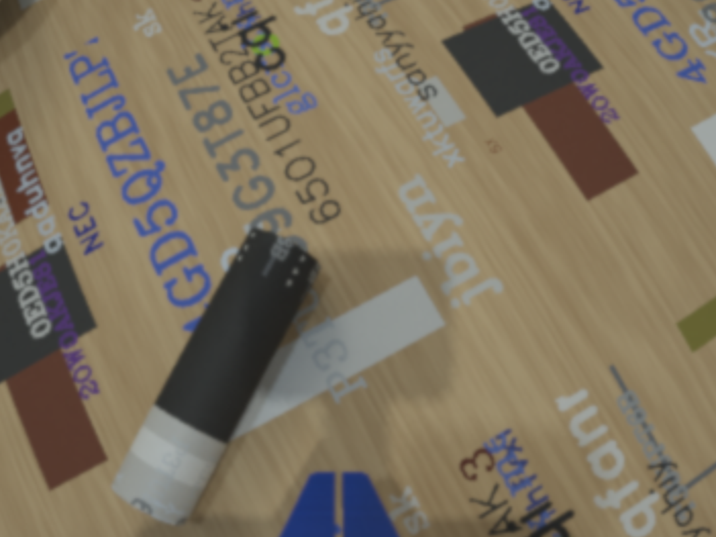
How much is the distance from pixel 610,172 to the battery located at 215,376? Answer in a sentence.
Between pixel 610,172 and the battery located at 215,376, the distance is 11.0 centimeters.
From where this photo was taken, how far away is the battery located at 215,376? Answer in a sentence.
The estimated depth of the battery located at 215,376 from the camera is 13.5 centimeters.
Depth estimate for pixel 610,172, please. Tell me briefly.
Pixel 610,172 sits 16.6 centimeters from the camera.
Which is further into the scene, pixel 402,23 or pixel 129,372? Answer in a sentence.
Of pixel 402,23 and pixel 129,372, the camera is farther from pixel 402,23.
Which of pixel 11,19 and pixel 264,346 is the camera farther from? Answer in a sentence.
Between pixel 11,19 and pixel 264,346, the object deeper in the scene is pixel 11,19.
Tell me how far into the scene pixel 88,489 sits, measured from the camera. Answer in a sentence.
From the look of it, pixel 88,489 is 14.6 centimeters from the camera.
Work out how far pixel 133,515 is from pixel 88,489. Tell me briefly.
The distance separating pixel 133,515 and pixel 88,489 is roughly 1.3 centimeters.
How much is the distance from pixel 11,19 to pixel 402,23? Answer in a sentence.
In the real scene, pixel 11,19 and pixel 402,23 are separated by 12.3 centimeters, point to point.
